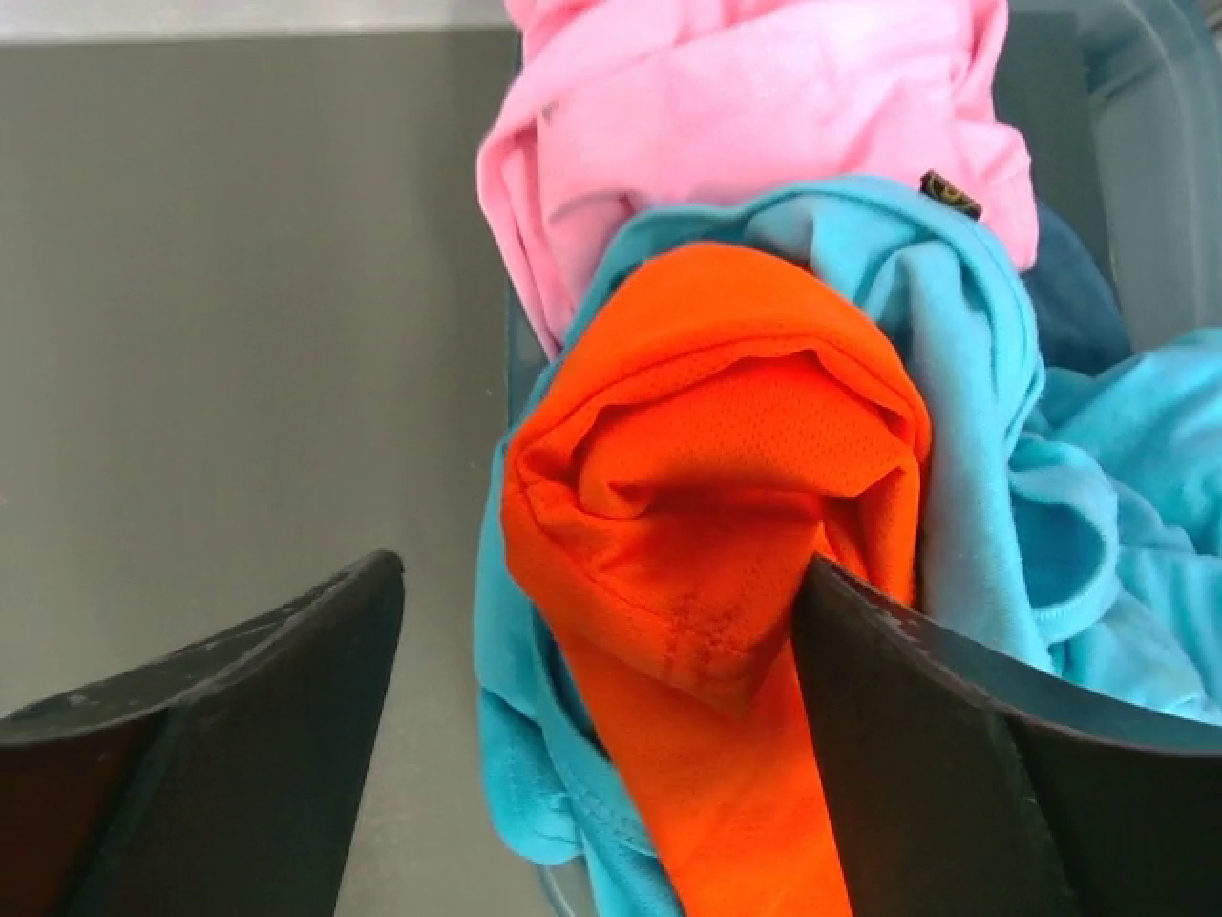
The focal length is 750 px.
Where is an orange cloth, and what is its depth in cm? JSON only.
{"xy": [728, 430], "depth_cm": 12.5}
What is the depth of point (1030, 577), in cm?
15.1
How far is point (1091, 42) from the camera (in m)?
0.336
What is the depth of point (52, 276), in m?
0.266
